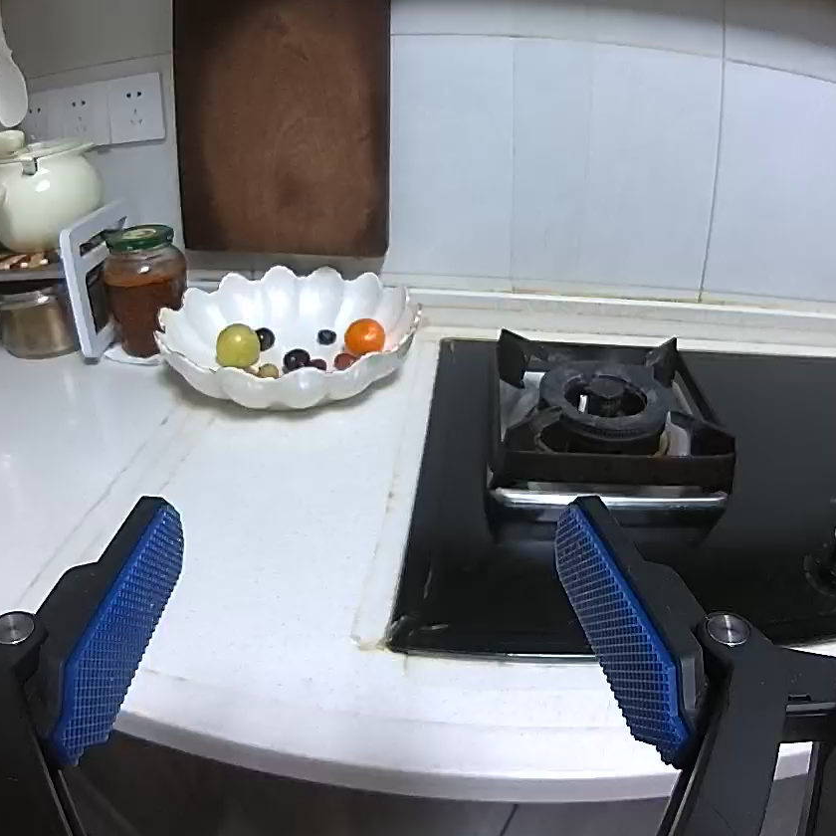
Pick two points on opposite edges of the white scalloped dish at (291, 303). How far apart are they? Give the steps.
True span ≈ 27.0 cm
Opposite edges: (158, 334), (411, 341)
Span in the image = sqrt((411 - 158)^2 + (341 - 334)^2) = 253 px
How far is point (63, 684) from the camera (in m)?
0.065
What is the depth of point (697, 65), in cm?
59.1
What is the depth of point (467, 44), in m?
0.636
